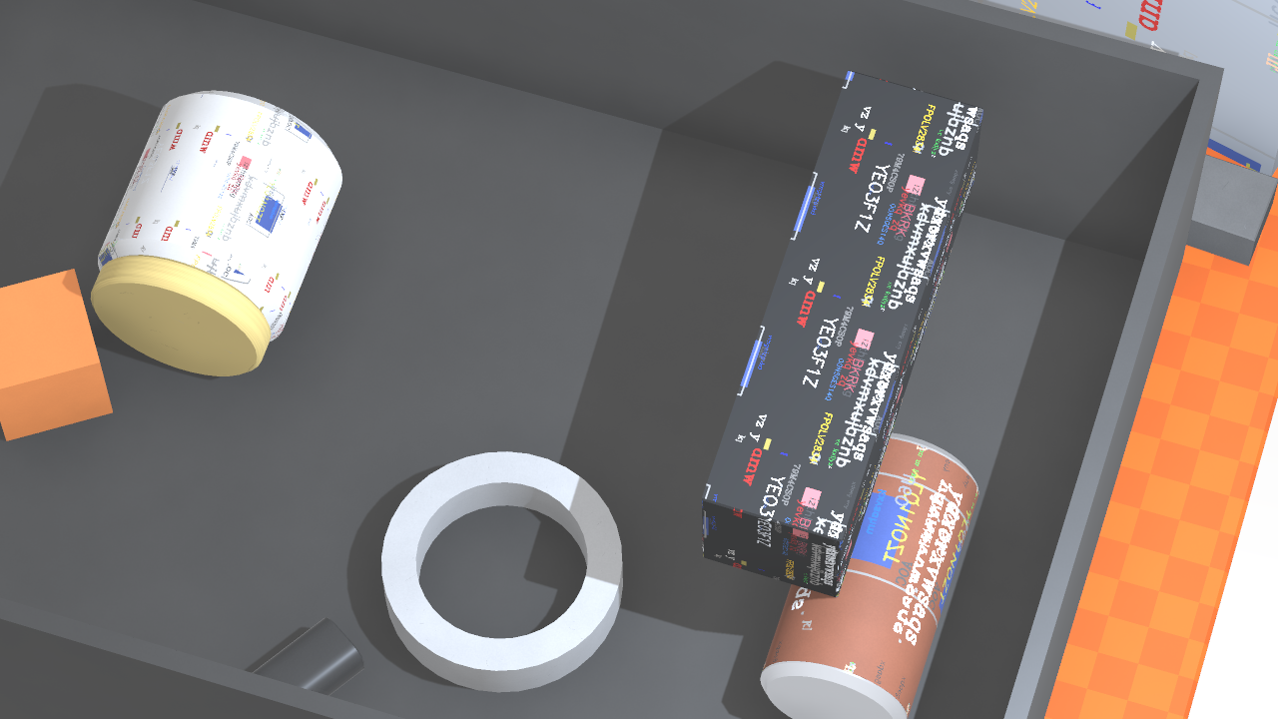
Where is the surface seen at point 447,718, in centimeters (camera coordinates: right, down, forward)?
(-8.4, 15.8, 188.4)

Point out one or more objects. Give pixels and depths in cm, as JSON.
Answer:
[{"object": "can", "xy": [878, 596], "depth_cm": 183.8}, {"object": "box", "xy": [841, 334], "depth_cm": 180.7}]

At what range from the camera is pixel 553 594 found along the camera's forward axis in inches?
75.25

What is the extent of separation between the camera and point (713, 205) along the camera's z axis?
2.002 meters

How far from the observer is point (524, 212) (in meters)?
2.001

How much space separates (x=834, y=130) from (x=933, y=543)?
0.184 m

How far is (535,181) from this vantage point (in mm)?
2009

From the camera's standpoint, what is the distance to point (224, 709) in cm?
173.5

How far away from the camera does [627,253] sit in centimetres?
199.1

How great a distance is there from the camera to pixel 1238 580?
8.688 feet

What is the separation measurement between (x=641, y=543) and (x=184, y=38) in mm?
345

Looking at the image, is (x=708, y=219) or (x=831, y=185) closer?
(x=831, y=185)

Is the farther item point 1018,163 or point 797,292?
point 1018,163

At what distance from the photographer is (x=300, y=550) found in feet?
6.307

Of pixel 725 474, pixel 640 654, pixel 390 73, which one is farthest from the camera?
pixel 390 73

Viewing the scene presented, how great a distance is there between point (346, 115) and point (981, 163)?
11.97 inches

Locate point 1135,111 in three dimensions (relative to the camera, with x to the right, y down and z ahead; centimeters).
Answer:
(21.7, -10.9, 187.5)

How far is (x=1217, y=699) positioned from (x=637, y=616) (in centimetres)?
79.5
